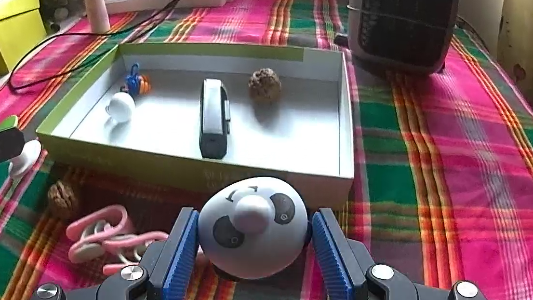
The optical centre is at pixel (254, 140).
Identify the brown walnut and give its position relative to the camera as x, y, z in cm, using the axes x right, y down, z forward.

(1.1, -4.6, 24.2)

Compute the position of the grey-and-black heater relative to the camera in cm. Axis convention: x right, y down, z forward.

(15.0, -13.0, 24.4)

